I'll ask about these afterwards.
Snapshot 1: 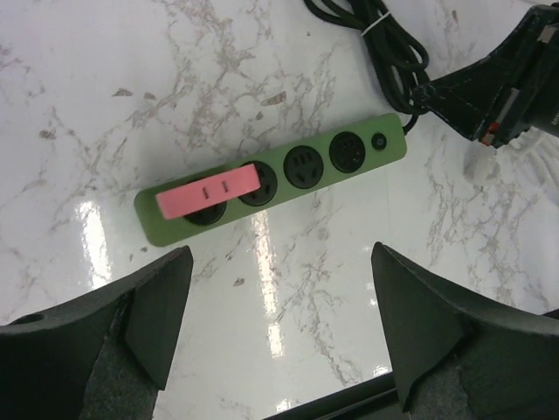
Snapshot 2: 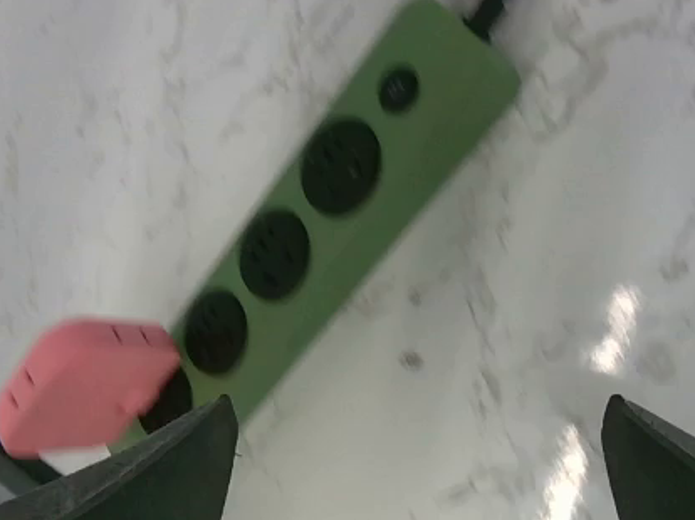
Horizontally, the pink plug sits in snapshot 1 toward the left.
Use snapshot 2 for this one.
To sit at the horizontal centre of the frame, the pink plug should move right.
